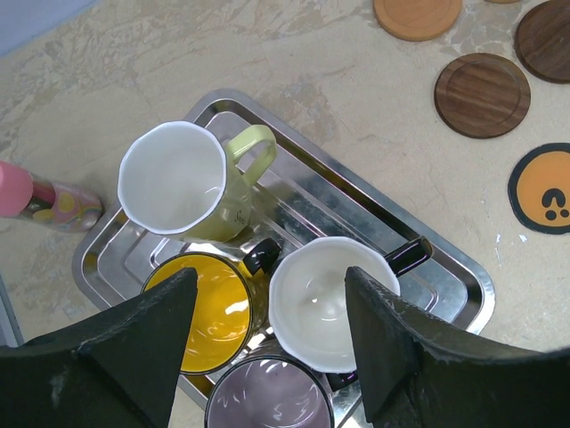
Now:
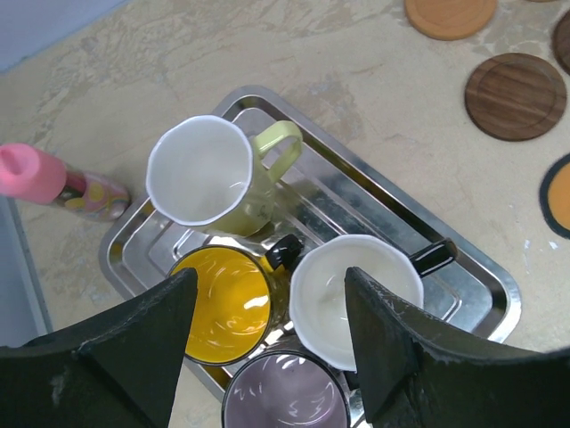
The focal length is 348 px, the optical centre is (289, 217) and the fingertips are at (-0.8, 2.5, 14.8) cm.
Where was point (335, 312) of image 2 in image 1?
[316, 314]
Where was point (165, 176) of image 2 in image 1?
[138, 184]
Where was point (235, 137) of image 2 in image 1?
[208, 143]
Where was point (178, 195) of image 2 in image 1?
[152, 203]
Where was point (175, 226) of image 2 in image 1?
[150, 234]
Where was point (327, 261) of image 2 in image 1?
[305, 264]
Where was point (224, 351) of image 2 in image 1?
[206, 359]
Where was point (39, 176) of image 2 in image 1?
[4, 188]
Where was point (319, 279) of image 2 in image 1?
[298, 282]
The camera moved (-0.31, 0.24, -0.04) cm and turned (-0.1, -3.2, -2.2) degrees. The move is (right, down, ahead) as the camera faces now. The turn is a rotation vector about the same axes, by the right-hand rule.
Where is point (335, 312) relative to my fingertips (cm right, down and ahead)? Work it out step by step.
Same point in image 1: (316, 314)
Lens distortion: small
With the camera's turn undone = (316, 314) rotated by (0.1, 3.2, 2.2) degrees = (332, 315)
Disparity in x = 332 - 335 = -3 px, too small to triangulate
Depth ≈ 22.4 cm
Right of the camera = (x - centre x) * depth / focal length = (335 - 289) * 22.4 / 348 = 3.0 cm
Down from the camera = (y - centre y) * depth / focal length = (312 - 217) * 22.4 / 348 = 6.1 cm
Offset = (right, down, depth) - fingertips = (3.0, 6.1, 22.4) - (-0.8, 2.5, 14.8) = (3.8, 3.6, 7.6) cm
Would the fingertips close on that exact spot? no
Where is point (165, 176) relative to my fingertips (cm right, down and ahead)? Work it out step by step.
Same point in image 1: (138, 184)
Lens distortion: small
With the camera's turn undone = (138, 184) rotated by (0.1, 3.2, 2.2) degrees = (162, 179)
Disparity in x = 162 - 165 = -3 px, too small to triangulate
Depth ≈ 26.5 cm
Right of the camera = (x - centre x) * depth / focal length = (165 - 289) * 26.5 / 348 = -9.4 cm
Down from the camera = (y - centre y) * depth / focal length = (176 - 217) * 26.5 / 348 = -3.1 cm
Offset = (right, down, depth) - fingertips = (-9.4, -3.1, 26.5) - (-0.8, 2.5, 14.8) = (-8.6, -5.6, 11.7) cm
Would the fingertips close on that exact spot? no
